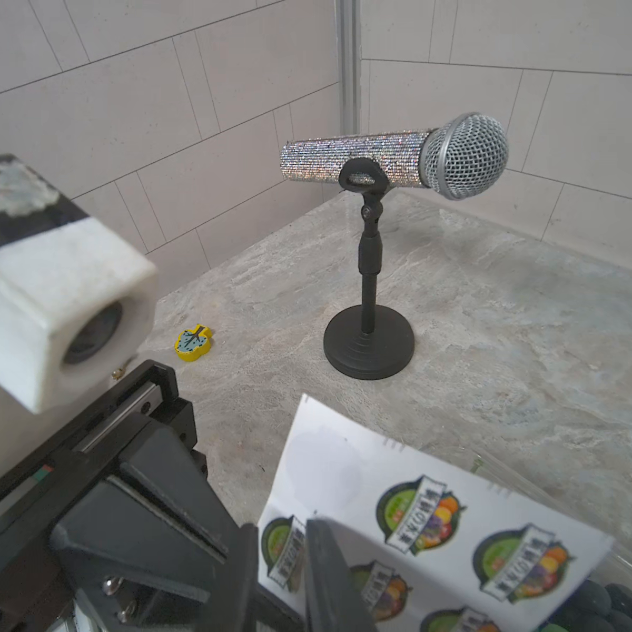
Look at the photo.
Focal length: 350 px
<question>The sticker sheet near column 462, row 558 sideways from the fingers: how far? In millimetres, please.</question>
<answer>right by 39</answer>
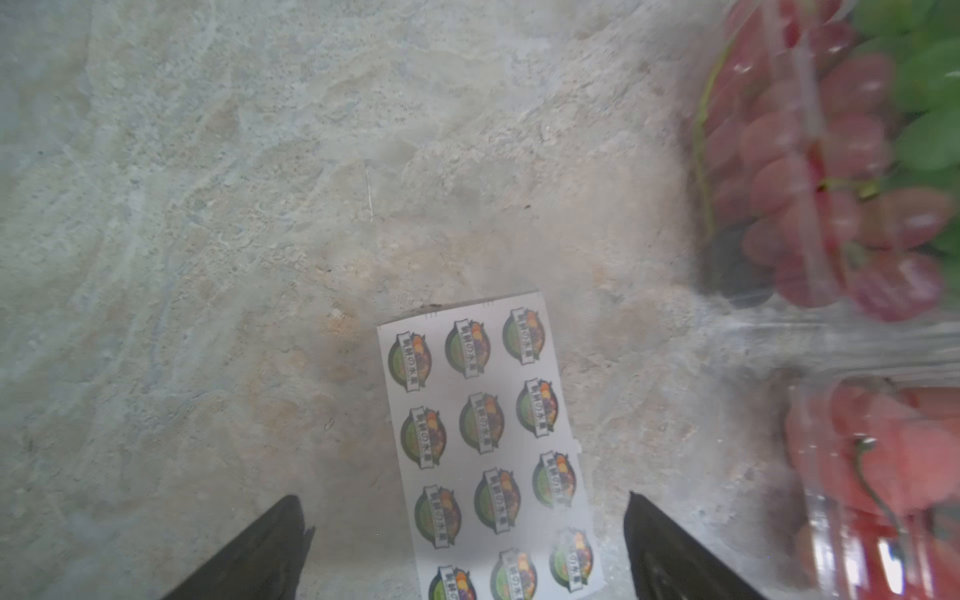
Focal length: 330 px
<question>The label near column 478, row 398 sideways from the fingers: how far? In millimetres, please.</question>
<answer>right by 5</answer>
